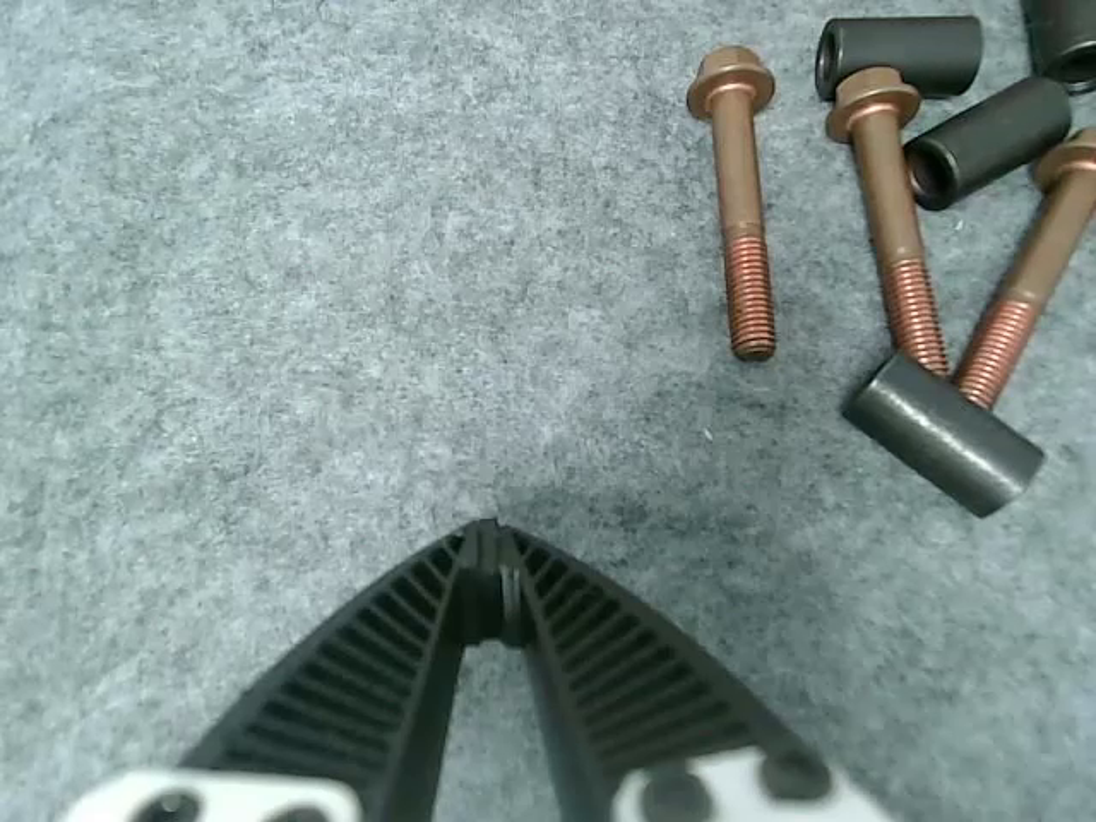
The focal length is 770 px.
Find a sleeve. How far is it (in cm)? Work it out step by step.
Pixel: (944, 432)
Edges: (916, 470), (968, 400)
Size in pixels = √((968 − 916)² + (470 − 400)²) = 87 px
Physical size ≈ 1.7 cm
Distance = focal length × physical size / size in pixels = 770 × 1.7 / 87 = 15.0 cm
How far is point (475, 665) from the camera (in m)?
0.154
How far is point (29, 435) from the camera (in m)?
0.172
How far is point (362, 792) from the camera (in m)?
0.075
